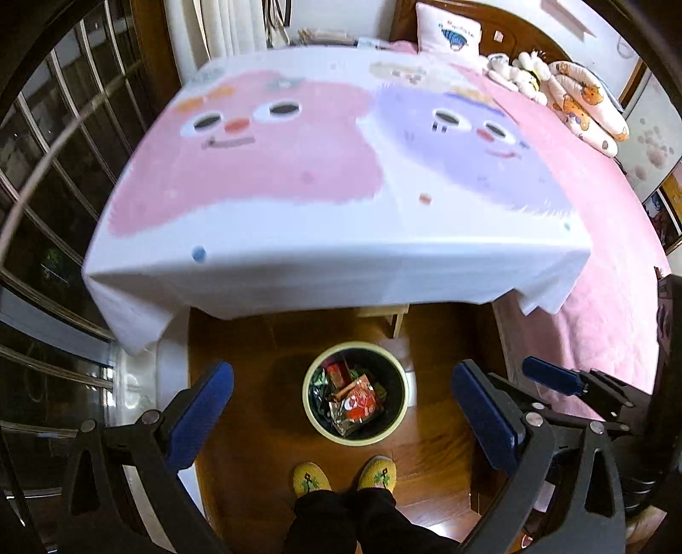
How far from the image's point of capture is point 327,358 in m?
0.593

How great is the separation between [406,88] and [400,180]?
0.277 meters

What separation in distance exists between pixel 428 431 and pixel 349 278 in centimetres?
74.6

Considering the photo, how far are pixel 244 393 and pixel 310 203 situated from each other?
28.38 inches

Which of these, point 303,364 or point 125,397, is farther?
point 303,364

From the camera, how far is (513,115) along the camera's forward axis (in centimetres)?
67.7

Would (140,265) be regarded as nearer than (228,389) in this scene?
No

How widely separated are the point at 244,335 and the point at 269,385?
0.186 metres

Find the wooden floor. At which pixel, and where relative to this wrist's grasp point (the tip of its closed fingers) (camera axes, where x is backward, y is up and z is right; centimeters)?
(256, 426), offset (-58.2, -40.1, -26.1)

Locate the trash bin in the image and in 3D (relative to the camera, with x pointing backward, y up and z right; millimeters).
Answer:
[313, 420], at (-520, -289, -56)

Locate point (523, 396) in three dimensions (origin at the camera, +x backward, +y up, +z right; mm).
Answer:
(-111, -61, 103)

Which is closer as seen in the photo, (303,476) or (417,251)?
(417,251)

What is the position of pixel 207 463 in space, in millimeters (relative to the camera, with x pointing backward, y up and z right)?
(-638, -578, -433)

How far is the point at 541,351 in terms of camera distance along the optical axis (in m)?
0.426

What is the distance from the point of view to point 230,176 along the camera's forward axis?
23.7cm

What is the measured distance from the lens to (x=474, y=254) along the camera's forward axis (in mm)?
231

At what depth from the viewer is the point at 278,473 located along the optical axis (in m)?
0.657

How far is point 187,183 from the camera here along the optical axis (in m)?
0.232

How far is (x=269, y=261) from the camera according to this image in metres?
0.208
